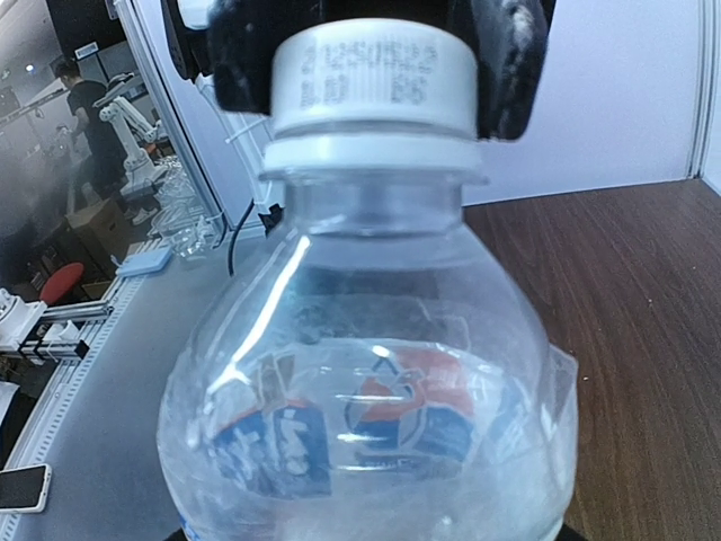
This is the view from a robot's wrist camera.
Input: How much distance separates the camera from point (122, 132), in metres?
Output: 1.066 m from the camera.
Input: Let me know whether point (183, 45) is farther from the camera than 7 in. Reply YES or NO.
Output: YES
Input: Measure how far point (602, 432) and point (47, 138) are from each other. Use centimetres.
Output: Looks like 379.2 cm.
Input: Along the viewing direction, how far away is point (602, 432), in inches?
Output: I'd estimate 11.6 in.
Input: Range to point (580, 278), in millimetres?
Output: Looks like 448 mm.
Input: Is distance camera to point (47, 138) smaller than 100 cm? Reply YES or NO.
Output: NO
